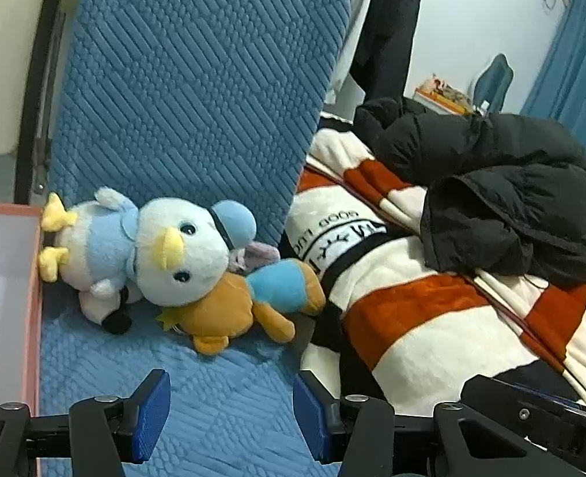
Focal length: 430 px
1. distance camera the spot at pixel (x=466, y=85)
That's 245.6 cm.
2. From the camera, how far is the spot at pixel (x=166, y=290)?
51.8 cm or so.
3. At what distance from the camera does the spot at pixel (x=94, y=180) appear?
Around 54.4 cm.
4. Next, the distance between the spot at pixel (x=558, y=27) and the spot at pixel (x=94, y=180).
approx 331.4 cm
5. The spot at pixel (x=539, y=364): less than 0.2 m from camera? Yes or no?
no
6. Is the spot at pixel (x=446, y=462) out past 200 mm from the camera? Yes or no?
no
